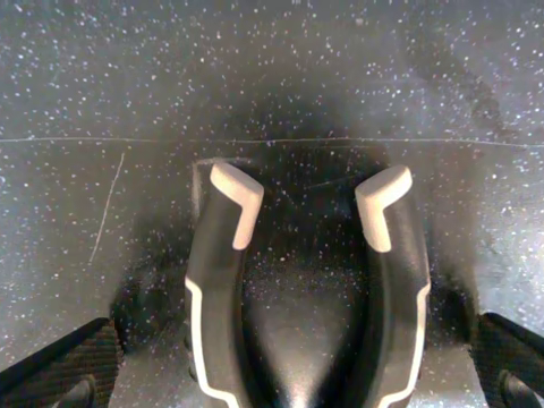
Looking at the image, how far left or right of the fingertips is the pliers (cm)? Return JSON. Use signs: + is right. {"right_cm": 2}
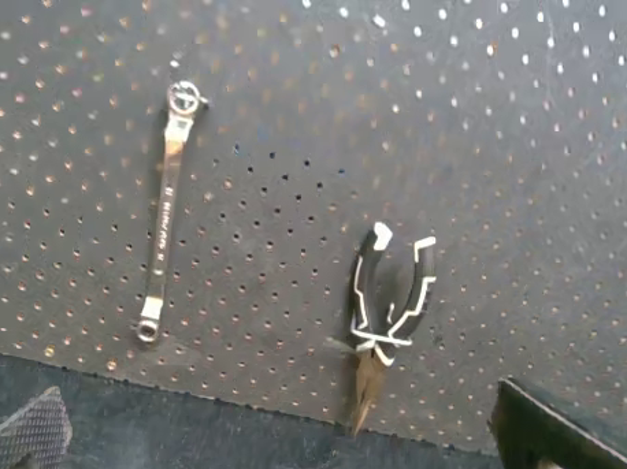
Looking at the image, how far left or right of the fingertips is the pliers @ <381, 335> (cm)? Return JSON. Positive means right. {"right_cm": 7}
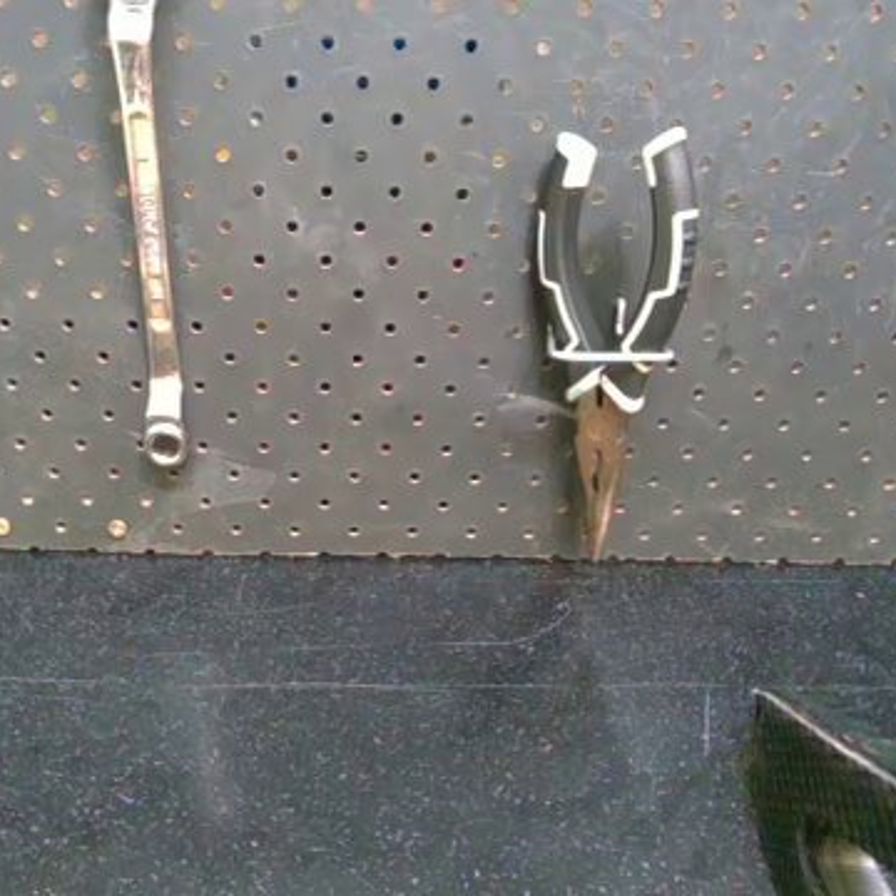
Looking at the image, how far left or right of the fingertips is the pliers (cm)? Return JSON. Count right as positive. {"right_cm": 9}
